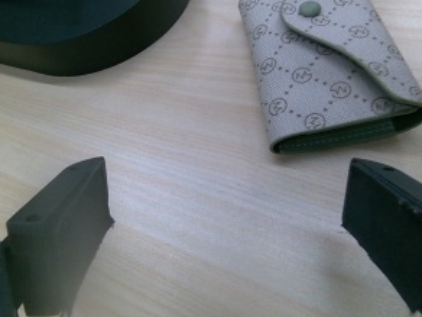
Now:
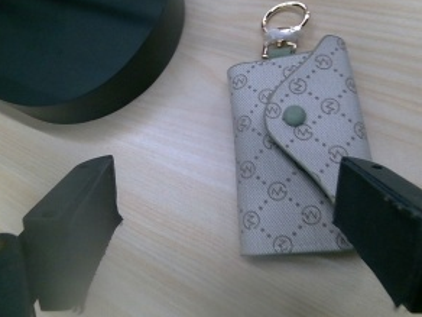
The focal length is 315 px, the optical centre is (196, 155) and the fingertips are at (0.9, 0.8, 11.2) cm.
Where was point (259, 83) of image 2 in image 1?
out of view
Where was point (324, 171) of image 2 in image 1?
[347, 43]
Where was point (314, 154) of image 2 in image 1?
[334, 33]
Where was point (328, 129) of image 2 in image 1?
[345, 16]
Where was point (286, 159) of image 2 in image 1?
[307, 47]
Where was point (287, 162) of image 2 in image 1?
[308, 50]
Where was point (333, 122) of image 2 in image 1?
[348, 10]
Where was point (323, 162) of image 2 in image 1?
[344, 38]
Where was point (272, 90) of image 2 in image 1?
out of view
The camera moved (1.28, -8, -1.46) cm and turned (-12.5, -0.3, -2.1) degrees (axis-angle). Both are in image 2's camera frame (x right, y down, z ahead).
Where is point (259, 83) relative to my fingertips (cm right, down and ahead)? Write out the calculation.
Same point in image 1: out of view, so can't triangulate
Estimated depth ≈ 16.1 cm
Right of the camera = (x - centre x) · depth / focal length = (259 - 196) · 16.1 / 315 = 3.2 cm
Down from the camera = (y - centre y) · depth / focal length = (83 - 155) · 16.1 / 315 = -3.7 cm
From the fingertips = (right, down, depth) - fingertips = (3.2, -3.7, 16.1) - (0.9, 0.8, 11.2) = (2.3, -4.5, 4.9) cm
Between the fingers? no
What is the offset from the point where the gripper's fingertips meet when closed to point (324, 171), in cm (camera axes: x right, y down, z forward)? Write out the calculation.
Same point in image 1: (347, 43)
Lens distortion: small
Corrected for the turn = (347, 43) rotated by (12.5, 0.3, 2.1) degrees = (372, -36)
Disparity in y = -36 - 171 = -207 px
Pixels from centre = -36 - 155 = -191 px
Depth = (focal length · move down - pixels from centre · move ahead) / disparity = (315 · (-8) - (-191) · (-1.46)) / (-207) = (-2520 - 278.86) / (-207) = -2798.86 / (-207) = 13.5 cm
Right of the camera = (x - centre x) · depth / focal length = (324 - 196) · 13.5 / 315 = 5.5 cm
Down from the camera = (y - centre y) · depth / focal length = (171 - 155) · 13.5 / 315 = 0.7 cm
From the fingertips = (right, down, depth) - fingertips = (5.5, 0.7, 13.5) - (0.9, 0.8, 11.2) = (4.6, -0.1, 2.3) cm
Between the fingers? no
